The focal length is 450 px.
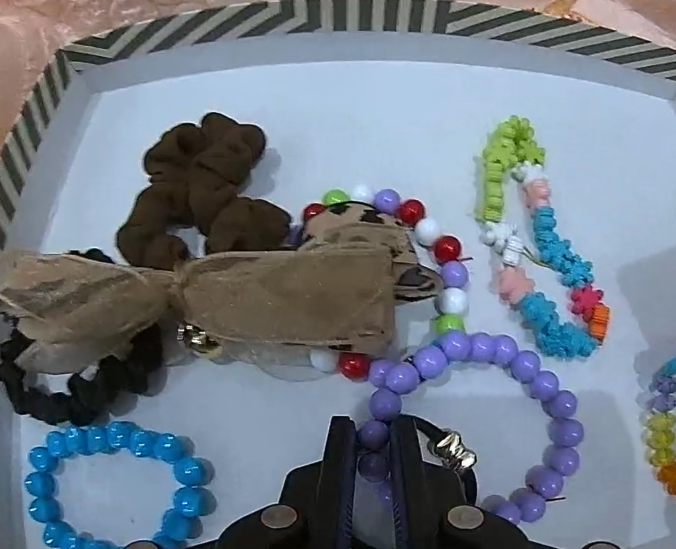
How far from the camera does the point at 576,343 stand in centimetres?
13.1

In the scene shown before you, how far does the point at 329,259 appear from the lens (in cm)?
11.4

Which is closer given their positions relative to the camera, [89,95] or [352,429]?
[352,429]

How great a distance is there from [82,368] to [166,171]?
0.07m

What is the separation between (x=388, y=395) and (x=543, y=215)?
0.09m

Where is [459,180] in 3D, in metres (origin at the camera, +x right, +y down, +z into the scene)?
(0.046, -0.036, 0.165)

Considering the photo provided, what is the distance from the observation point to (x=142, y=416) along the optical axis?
133 millimetres

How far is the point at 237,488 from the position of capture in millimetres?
123

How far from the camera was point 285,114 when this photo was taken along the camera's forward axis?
181 millimetres

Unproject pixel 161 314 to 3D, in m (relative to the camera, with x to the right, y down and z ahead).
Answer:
(-0.051, 0.011, 0.121)

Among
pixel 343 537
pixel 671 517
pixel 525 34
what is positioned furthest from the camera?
pixel 525 34

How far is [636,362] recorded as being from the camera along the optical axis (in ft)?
0.44

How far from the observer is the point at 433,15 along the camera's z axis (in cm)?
17.0

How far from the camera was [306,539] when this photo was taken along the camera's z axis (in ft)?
0.24

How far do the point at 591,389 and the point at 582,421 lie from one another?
0.038ft

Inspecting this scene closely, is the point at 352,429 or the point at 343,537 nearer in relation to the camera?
the point at 343,537

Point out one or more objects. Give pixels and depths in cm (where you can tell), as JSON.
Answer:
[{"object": "green-blue flower bracelet", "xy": [543, 257]}, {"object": "mixed-colour bead bracelet", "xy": [434, 250]}, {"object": "blue bead bracelet", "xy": [114, 490]}, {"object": "tan bow", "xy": [201, 301], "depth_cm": 11.5}, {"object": "purple bead bracelet", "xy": [551, 388]}, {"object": "striped-rim tray", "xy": [449, 18], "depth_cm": 17.0}]

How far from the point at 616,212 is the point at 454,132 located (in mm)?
76
